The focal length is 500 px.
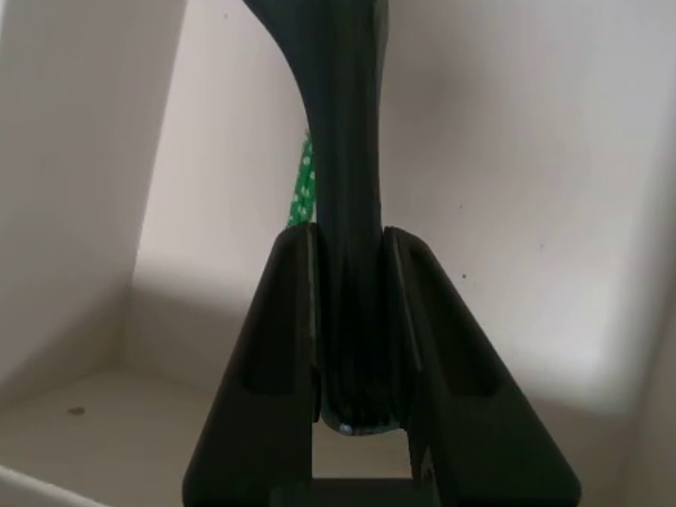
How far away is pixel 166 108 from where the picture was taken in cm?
33.2

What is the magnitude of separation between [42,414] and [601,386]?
314 millimetres

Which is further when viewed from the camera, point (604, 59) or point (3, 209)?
point (604, 59)

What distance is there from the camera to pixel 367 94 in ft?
0.448

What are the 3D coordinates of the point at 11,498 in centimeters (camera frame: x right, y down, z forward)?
(-13.8, 10.4, 20.4)

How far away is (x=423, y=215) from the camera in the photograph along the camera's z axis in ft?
1.023

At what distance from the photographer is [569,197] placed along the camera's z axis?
302 millimetres

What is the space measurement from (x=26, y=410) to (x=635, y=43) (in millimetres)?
391

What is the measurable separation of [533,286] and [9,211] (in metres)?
0.282

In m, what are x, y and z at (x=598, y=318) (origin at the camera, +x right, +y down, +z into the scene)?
(0.152, 0.038, 0.302)

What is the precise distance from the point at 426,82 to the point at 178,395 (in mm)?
253

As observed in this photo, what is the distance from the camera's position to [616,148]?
298mm

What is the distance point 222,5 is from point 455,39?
0.149 metres

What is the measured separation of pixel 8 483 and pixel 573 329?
0.987 feet

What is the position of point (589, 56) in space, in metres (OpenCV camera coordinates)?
(0.145, -0.115, 0.299)

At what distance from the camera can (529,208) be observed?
0.305 meters

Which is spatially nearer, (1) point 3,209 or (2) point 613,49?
(1) point 3,209

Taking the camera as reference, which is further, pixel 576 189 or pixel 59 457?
pixel 576 189

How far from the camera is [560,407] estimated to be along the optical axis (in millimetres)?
307

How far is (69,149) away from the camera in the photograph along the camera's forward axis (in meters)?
0.250

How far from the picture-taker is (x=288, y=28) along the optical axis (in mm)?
134
